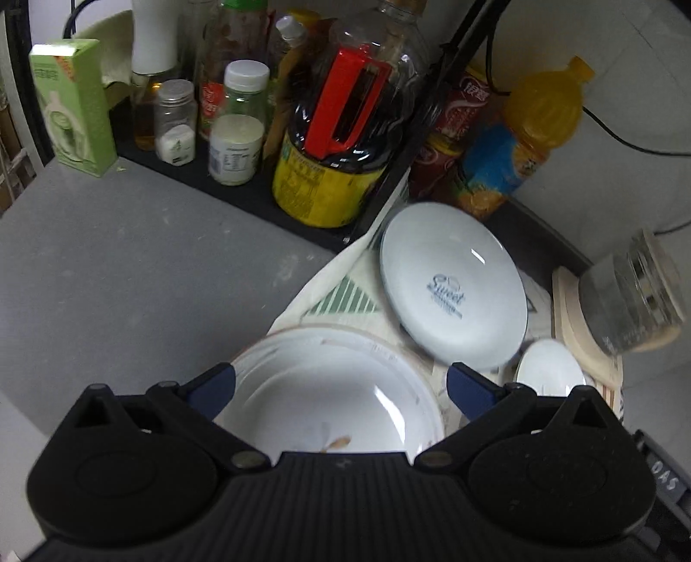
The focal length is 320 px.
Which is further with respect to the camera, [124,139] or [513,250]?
[513,250]

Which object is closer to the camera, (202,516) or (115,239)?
(202,516)

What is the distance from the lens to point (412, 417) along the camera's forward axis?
257 millimetres

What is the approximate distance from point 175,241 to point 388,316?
8.60 inches

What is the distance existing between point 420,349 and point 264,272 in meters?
0.17

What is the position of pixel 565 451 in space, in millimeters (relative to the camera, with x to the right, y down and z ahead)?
(50, 37, 53)

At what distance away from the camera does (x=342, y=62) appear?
17.3 cm

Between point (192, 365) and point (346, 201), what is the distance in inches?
7.52

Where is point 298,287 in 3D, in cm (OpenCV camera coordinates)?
(-4.2, -0.1, 30.0)

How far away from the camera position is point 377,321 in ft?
1.00

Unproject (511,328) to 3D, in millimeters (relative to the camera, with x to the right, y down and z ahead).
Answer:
(189, 45, 328)

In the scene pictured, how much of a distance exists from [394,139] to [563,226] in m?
0.37

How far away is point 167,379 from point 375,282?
0.22 metres

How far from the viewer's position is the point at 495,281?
36.4cm

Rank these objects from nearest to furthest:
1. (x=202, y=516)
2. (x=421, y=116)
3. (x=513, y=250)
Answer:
(x=202, y=516), (x=421, y=116), (x=513, y=250)

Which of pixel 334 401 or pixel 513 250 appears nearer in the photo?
pixel 334 401

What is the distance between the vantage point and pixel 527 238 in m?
0.43

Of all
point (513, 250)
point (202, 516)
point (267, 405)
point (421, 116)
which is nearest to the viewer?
point (202, 516)

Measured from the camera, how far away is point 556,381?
34.4cm

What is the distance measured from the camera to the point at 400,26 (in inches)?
6.36

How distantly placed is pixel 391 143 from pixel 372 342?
16.3cm

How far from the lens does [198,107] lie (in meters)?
0.28

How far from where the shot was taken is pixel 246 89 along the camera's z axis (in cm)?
22.3
